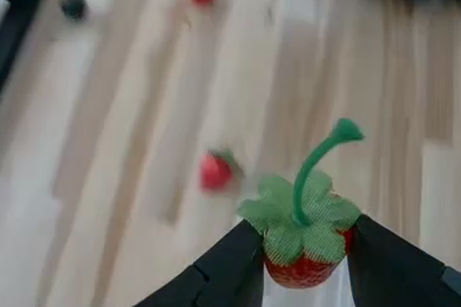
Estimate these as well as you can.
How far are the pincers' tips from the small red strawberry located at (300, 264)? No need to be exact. Distance from the claw tips to the small red strawberry located at (300, 264) is estimated at 1 centimeter.
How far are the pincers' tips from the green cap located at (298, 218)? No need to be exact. Distance from the claw tips to the green cap located at (298, 218) is estimated at 1 centimeter.
